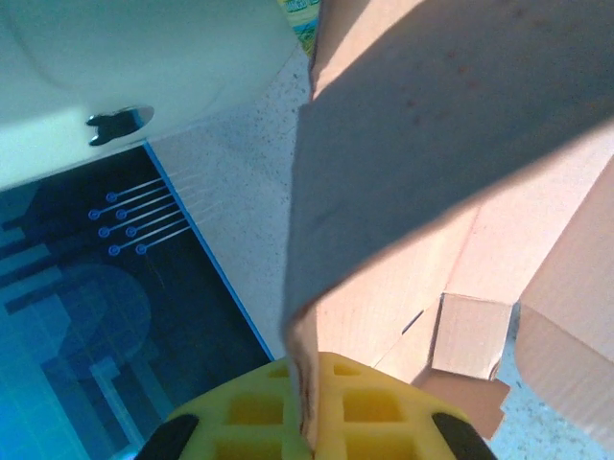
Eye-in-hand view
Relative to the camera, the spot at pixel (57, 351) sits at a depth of 572 mm.
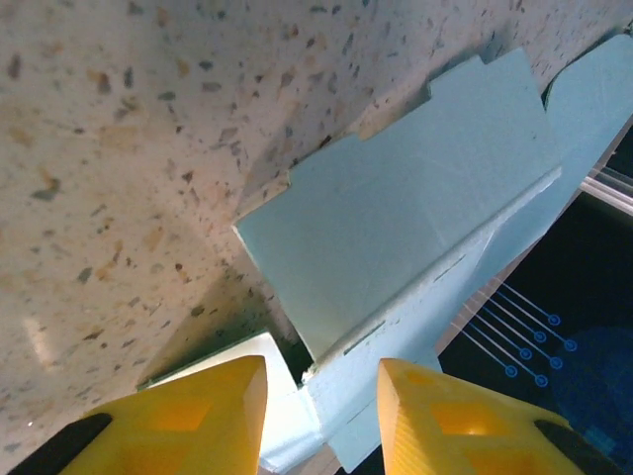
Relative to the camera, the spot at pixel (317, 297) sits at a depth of 87 mm.
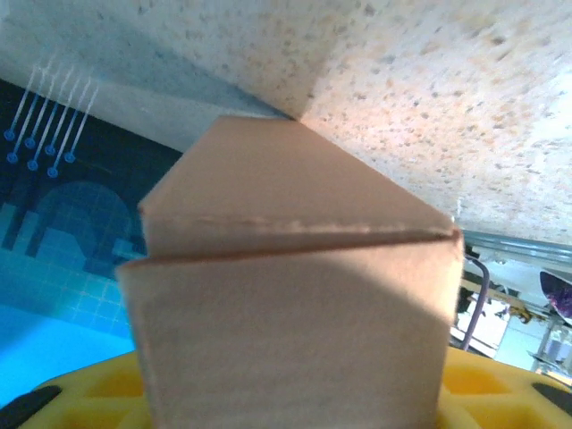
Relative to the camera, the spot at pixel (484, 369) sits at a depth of 68 mm.
